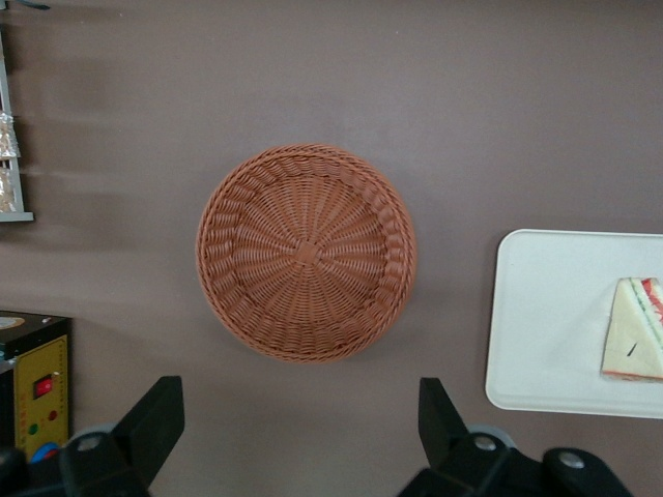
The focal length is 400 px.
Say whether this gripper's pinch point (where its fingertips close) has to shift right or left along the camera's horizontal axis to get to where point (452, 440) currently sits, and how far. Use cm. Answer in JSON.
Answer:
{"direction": "right", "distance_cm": 4.5}

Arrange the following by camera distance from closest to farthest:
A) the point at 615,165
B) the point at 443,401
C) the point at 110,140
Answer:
the point at 443,401
the point at 615,165
the point at 110,140

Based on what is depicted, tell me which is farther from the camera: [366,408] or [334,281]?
[366,408]

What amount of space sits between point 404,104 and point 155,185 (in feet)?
1.234

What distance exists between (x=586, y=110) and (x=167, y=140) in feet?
1.919

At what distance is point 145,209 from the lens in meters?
0.594

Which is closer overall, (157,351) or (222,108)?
(222,108)

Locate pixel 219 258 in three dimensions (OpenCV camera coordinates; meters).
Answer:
(-0.161, 0.006, 0.562)

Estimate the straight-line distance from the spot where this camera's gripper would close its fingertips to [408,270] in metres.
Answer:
0.375

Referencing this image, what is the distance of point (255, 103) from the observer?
1.852ft

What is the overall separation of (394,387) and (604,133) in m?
0.463

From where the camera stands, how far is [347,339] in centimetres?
55.4

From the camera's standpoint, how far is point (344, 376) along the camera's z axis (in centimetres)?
60.7

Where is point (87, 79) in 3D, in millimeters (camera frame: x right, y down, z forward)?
(-356, -252, 576)

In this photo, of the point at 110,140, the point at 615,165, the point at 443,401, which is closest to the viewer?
the point at 443,401

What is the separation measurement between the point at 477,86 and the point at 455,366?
0.398 metres

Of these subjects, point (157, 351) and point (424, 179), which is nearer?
point (424, 179)

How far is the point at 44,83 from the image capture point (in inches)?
22.83

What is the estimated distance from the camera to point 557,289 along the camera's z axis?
0.570 meters

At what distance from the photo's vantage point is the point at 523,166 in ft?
1.815

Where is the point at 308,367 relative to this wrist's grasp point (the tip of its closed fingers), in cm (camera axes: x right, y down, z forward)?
(-2.7, 11.9, 44.5)

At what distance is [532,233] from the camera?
0.561m

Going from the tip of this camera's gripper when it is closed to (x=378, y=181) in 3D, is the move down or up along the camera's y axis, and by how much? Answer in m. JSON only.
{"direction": "up", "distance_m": 0.144}

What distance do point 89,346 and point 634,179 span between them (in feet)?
2.744

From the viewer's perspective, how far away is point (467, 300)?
1.906ft

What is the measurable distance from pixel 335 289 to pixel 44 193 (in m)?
0.461

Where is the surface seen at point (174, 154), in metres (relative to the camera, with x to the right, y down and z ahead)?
(-0.232, -0.144, 0.581)
